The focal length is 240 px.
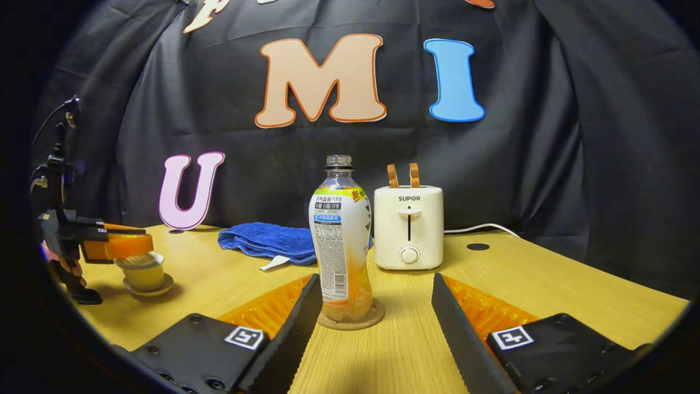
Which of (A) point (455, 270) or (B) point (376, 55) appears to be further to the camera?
(B) point (376, 55)

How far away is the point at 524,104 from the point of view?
0.47 meters

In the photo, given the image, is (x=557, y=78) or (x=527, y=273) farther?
(x=557, y=78)

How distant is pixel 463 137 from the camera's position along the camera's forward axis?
0.56 meters

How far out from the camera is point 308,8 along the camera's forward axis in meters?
0.57

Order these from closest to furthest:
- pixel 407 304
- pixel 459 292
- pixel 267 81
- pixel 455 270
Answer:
pixel 459 292 → pixel 407 304 → pixel 455 270 → pixel 267 81

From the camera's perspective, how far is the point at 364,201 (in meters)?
0.23

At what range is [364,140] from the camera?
24.29 inches

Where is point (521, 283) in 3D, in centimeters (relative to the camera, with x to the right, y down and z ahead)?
(25.6, 16.2, 27.1)

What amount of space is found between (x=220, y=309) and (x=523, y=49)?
1.00 m

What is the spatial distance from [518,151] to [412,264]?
1.501 ft

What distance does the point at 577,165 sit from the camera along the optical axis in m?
0.42

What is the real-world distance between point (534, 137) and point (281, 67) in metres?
0.78

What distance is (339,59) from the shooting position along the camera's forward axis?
0.58 meters

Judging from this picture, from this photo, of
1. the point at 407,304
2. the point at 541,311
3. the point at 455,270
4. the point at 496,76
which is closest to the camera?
the point at 541,311

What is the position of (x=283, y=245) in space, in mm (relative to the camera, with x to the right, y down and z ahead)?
(-152, 125, 511)

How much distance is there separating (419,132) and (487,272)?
1.427ft

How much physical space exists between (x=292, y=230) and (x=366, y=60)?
0.59 m

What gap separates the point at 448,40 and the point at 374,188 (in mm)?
564

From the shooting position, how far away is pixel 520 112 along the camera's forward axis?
19.02 inches

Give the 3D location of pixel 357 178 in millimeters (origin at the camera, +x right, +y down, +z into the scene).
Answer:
(21, -58, 643)

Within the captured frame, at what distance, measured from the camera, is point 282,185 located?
0.67 meters
